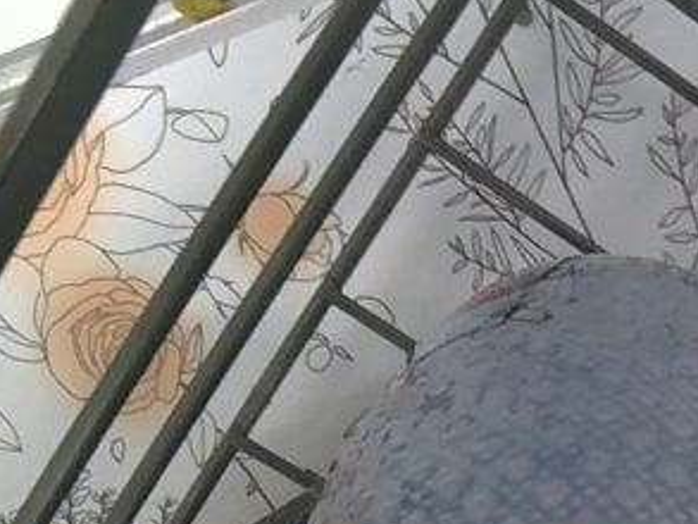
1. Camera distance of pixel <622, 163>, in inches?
7.4 inches.
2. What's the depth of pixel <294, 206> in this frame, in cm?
19.9 centimeters.
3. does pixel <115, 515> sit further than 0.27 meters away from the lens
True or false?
False.
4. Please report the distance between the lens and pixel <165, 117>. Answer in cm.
20.1 centimeters.
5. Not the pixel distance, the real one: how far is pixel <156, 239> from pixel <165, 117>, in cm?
2.2 centimeters.
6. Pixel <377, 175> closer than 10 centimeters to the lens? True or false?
False.
